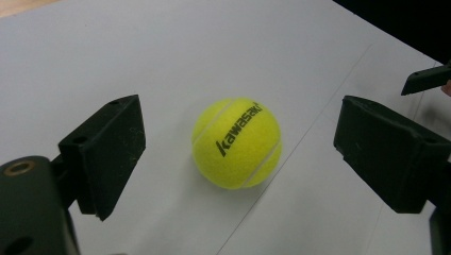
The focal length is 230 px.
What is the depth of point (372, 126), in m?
0.080
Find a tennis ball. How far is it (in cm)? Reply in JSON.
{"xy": [237, 142], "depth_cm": 13.8}
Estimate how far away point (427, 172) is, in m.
0.066
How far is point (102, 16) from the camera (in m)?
0.261
